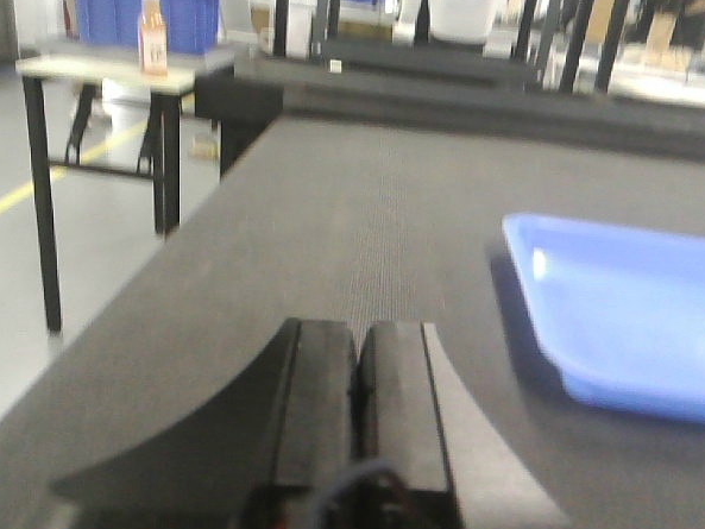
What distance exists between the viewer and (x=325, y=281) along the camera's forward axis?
0.45 metres

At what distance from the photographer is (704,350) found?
1.357 feet

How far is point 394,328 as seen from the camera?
4.38 inches

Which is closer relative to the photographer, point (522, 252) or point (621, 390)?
point (621, 390)

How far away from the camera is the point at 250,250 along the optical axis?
505 millimetres

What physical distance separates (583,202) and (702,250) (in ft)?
0.60

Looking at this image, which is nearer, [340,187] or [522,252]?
[522,252]

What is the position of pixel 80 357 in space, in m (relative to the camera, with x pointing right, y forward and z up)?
(-0.161, 0.352, -0.055)

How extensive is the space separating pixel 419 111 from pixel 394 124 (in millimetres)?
48

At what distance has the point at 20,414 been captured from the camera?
305mm

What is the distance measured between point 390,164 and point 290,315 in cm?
43.3

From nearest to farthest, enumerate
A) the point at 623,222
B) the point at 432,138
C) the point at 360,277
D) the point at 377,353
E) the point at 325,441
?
1. the point at 325,441
2. the point at 377,353
3. the point at 360,277
4. the point at 623,222
5. the point at 432,138

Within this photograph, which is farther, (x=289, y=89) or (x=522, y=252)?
(x=289, y=89)

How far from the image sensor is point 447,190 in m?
0.71

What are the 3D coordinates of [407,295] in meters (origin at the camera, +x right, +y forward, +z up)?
(0.042, 0.452, -0.024)

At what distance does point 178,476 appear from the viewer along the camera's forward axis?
2.62 inches

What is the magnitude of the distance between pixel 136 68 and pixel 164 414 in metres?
1.29

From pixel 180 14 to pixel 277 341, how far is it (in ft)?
5.06

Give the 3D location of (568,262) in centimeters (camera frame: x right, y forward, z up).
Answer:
(20.2, 55.5, 0.2)

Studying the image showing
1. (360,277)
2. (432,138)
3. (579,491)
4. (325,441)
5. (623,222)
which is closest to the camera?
(325,441)

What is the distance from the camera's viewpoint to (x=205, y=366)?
0.35 m

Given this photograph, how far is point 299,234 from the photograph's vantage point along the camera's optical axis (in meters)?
0.53

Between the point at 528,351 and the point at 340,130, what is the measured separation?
2.059ft
